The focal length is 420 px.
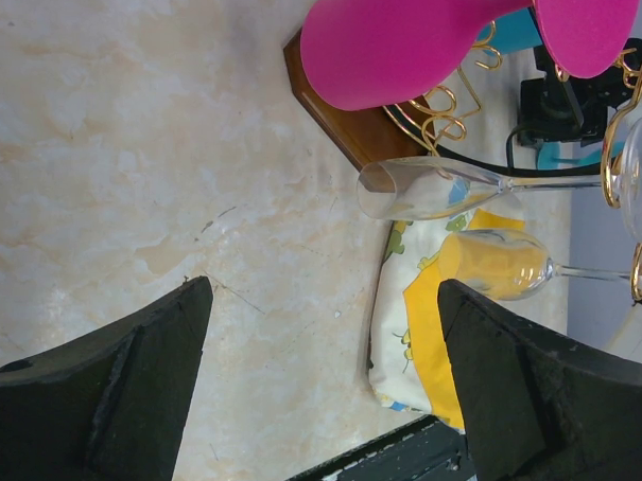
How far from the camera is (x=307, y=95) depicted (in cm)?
40.2

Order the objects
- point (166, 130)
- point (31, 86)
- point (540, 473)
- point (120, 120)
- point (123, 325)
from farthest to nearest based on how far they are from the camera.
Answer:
point (166, 130) > point (120, 120) > point (31, 86) > point (123, 325) > point (540, 473)

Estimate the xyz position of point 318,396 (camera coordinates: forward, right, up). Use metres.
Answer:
(0.448, -0.002, -0.169)

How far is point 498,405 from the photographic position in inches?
3.87

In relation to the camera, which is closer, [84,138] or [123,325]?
[123,325]

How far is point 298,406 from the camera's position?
433 mm

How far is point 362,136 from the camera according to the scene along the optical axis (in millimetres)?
445

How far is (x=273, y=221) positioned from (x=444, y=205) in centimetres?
16.2

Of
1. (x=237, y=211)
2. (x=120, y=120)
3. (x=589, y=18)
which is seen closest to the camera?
(x=589, y=18)

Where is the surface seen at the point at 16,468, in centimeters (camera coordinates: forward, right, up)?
(6.1, -4.5, -3.4)

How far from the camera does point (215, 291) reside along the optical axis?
14.58 inches

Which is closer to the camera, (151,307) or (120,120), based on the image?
(151,307)

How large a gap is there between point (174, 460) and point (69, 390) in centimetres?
6.1

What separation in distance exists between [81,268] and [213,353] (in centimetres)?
13.3

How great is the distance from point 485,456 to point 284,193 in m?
0.327

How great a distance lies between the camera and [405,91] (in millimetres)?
248

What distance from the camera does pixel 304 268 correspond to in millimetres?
427

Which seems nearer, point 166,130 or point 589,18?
point 589,18

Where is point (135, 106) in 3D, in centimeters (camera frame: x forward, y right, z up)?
(32.0, -14.5, 10.5)

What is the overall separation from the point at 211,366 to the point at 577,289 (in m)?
0.791

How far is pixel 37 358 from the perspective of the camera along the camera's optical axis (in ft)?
0.265

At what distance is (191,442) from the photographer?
36.4 centimetres

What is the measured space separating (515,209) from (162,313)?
535mm
